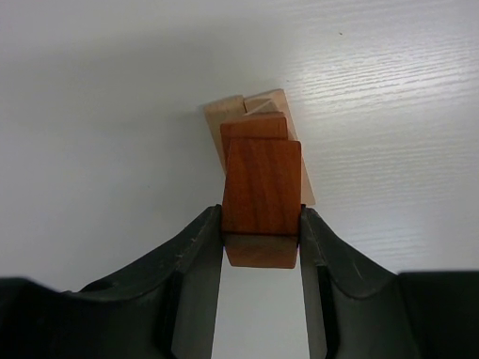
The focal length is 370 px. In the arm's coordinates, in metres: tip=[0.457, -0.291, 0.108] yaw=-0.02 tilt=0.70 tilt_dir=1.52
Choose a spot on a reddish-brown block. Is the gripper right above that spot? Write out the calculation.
Reddish-brown block: at (262, 184)
Where the gripper would land: (260, 213)
Error right in the image: about 0.001 m
Error up in the image: about 0.013 m
Image right, in the arm's axes = (cos(yaw), sin(yaw)) = (cos(-0.02), sin(-0.02)) = (1.000, -0.020)
Image up, in the arm's axes = (-sin(yaw), cos(yaw)) = (0.020, 1.000)
Move = error right * image right + error up * image up = 0.001 * (1.000, -0.020) + 0.013 * (0.020, 1.000) = (0.001, 0.013) m
Target = tip + move = (0.457, -0.291) + (0.001, 0.013) = (0.458, -0.278) m
Distance to move = sqrt(0.001^2 + 0.013^2) = 0.013 m
Lined up (within 0.02 m)? 0.013 < 0.02, so yes
